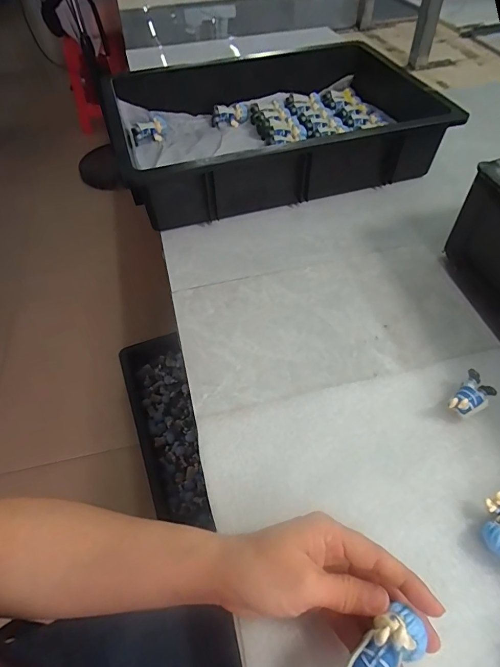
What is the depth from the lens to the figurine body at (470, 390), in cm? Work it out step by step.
Opposite edges: (479, 373), (449, 408)
Physical size across the line of sight ≈ 4.0 cm
Size in the image = sqrt((479 - 449)^2 + (408 - 373)^2) = 46 px
Focal length ≈ 400 px
Depth = focal length * physical size / size in the image = 400 * 4.0 / 46 = 34.8 cm
